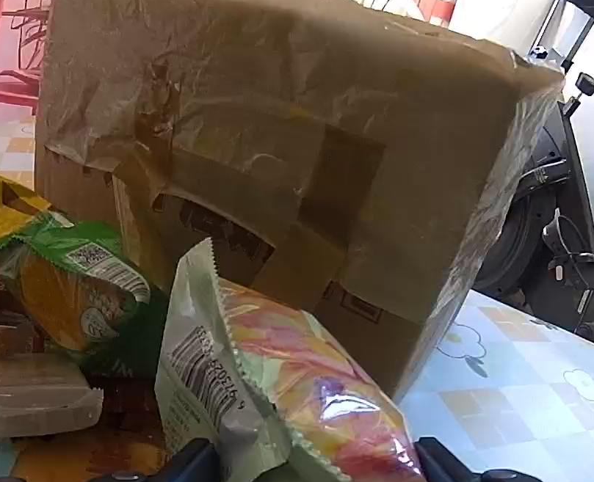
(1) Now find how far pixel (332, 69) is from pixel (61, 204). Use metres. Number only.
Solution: 0.225
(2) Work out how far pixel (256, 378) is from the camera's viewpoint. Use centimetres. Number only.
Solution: 12.2
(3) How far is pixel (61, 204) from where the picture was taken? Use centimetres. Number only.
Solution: 35.6
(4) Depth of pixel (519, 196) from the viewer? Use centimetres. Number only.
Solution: 119.1
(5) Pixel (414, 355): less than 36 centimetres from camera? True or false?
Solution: true
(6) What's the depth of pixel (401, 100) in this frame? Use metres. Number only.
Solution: 0.217
